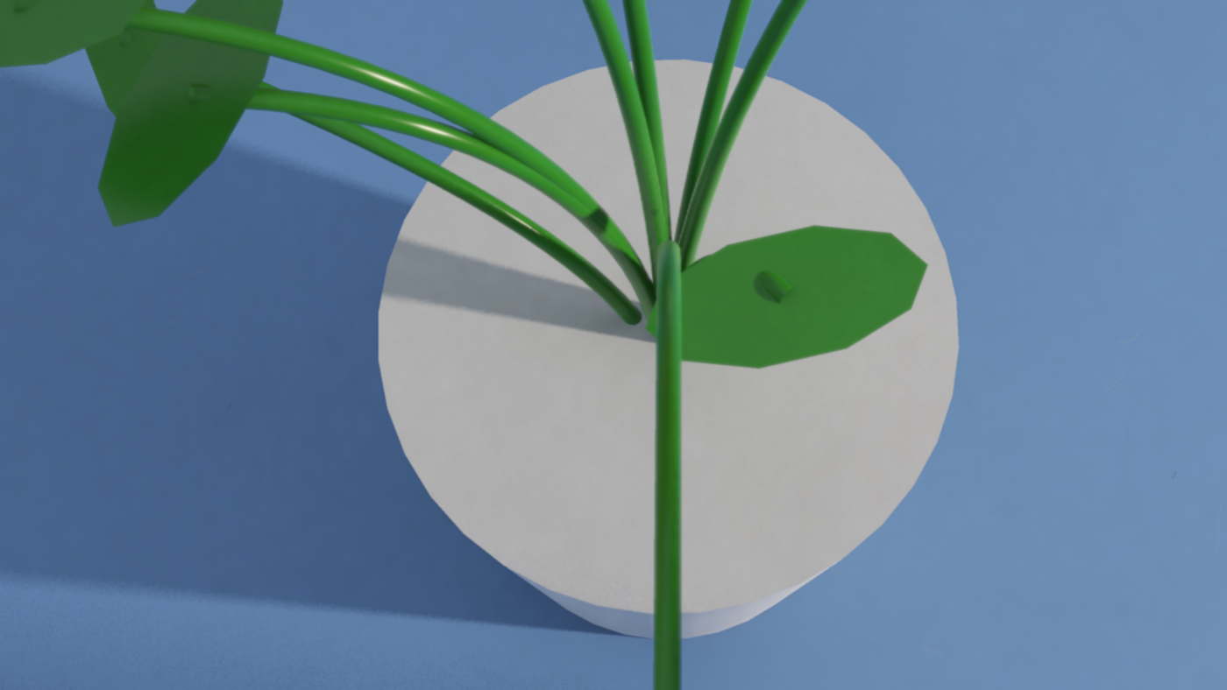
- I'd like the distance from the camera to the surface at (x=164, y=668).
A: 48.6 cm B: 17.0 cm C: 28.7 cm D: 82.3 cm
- D
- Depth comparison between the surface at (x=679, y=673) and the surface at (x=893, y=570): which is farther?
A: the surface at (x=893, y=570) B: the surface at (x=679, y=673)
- A
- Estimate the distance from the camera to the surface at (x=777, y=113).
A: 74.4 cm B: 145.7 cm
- A
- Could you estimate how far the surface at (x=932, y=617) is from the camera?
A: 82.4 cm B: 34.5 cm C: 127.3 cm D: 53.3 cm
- A
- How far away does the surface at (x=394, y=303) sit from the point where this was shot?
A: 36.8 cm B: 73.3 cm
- B
